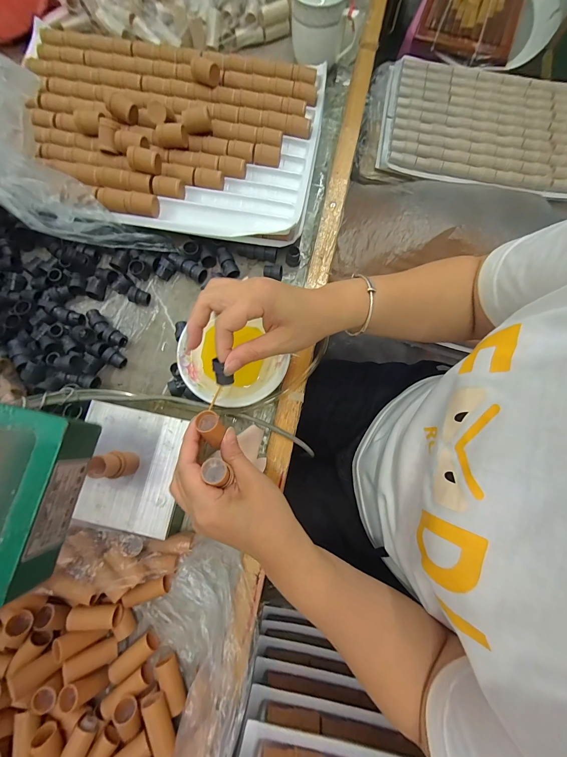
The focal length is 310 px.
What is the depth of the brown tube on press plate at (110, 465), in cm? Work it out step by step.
Edges: (87, 465), (139, 465)
Real span ≈ 5.0 cm
Span in the image = 139 − 87 = 52 px
Depth = focal length × real span / span in the image = 310 × 5.0 / 52 = 29.8 cm
